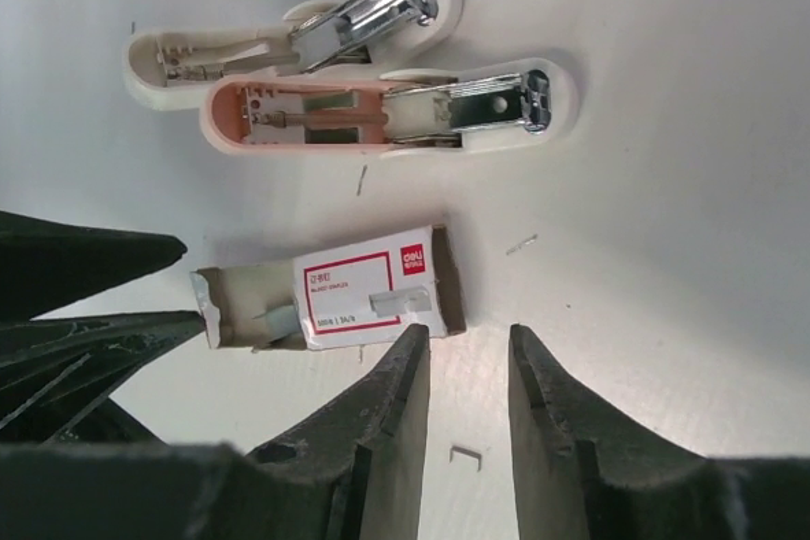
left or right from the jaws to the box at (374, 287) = Left.
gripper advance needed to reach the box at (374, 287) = 0.047 metres.
